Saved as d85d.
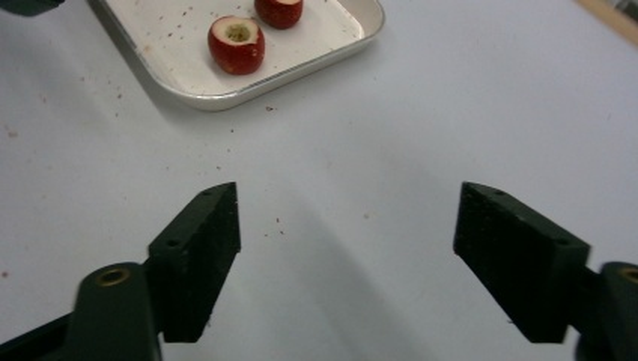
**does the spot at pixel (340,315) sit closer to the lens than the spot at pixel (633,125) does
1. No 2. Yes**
2. Yes

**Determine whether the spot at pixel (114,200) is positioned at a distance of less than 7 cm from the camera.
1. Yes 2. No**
2. No

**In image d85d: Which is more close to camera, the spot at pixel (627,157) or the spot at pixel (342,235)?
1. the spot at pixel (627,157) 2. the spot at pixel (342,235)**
2. the spot at pixel (342,235)

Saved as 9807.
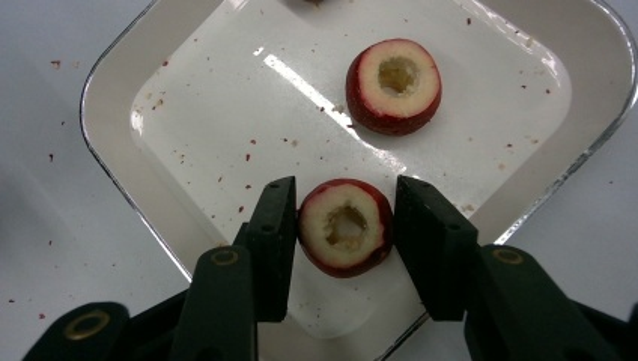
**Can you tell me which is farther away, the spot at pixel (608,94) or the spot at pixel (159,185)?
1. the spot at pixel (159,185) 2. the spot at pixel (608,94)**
1. the spot at pixel (159,185)

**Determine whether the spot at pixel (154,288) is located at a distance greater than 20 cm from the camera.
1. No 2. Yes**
1. No

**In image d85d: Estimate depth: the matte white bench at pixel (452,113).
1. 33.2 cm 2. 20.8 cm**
2. 20.8 cm

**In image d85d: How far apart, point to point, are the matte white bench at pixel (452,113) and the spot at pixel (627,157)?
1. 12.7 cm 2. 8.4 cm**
1. 12.7 cm

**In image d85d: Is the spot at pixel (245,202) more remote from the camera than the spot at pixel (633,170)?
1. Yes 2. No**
2. No

